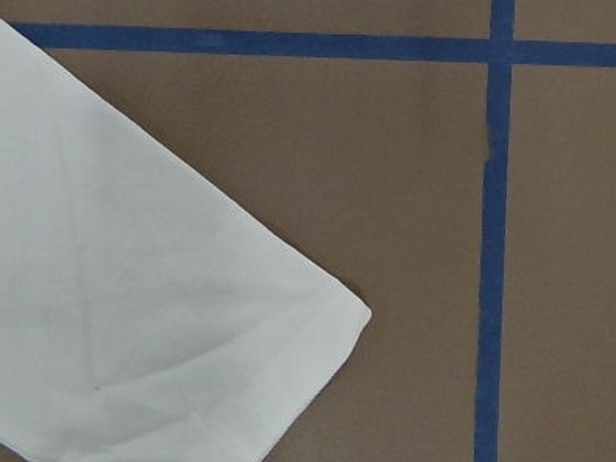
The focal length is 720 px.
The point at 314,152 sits 30 cm from the camera.
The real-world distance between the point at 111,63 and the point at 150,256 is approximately 8 cm.
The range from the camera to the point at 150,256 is 30 cm.
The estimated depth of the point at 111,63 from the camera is 29 cm.
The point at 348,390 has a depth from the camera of 31 cm.
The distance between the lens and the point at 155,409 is 30 cm.
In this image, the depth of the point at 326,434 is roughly 31 cm.
